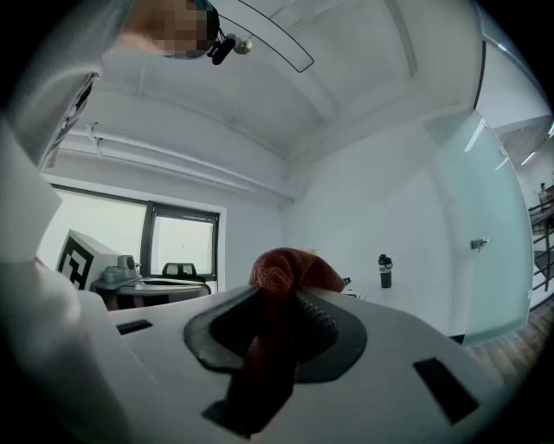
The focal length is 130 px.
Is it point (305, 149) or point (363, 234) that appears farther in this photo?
point (305, 149)

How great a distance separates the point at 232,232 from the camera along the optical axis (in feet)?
5.664

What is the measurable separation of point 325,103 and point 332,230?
2095mm

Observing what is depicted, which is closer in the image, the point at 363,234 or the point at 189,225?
the point at 363,234

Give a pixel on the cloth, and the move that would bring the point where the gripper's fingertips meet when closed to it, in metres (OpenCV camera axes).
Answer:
(290, 267), offset (0.020, -0.012, 0.002)

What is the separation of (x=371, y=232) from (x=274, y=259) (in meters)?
1.580

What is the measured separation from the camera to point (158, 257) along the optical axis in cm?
127.1

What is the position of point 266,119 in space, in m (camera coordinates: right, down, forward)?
(-0.183, -1.916, 2.095)

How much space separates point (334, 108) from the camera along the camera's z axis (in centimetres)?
172.9

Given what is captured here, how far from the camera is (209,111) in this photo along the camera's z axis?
180.0 cm

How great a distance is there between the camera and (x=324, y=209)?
1.792 m

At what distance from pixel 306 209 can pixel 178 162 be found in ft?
6.216

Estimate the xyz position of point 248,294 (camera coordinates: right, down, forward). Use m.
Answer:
(-0.021, 0.055, 0.088)

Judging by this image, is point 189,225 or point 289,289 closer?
point 289,289

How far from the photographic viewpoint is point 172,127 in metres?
1.405

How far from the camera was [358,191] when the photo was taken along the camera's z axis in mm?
1425

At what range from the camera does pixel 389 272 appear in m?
0.639

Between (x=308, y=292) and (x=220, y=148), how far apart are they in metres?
2.353
